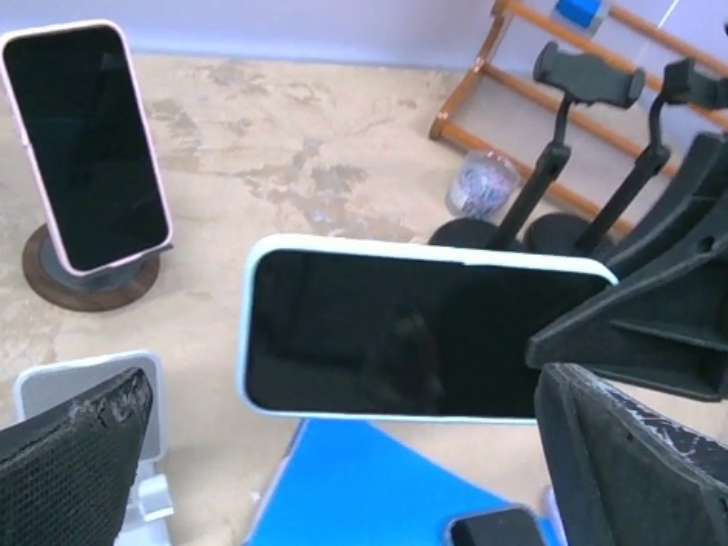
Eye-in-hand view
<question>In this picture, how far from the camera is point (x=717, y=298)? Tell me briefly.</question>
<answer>About 10.1 inches from the camera.</answer>
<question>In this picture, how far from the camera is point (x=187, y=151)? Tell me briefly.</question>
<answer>About 23.9 inches from the camera.</answer>
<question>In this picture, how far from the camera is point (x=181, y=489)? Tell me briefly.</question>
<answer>About 16.3 inches from the camera.</answer>
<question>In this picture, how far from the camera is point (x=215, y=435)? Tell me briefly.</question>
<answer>About 17.4 inches from the camera.</answer>
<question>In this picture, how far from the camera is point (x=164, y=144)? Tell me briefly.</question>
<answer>About 23.9 inches from the camera.</answer>
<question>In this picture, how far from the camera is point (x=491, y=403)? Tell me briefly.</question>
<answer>About 11.0 inches from the camera.</answer>
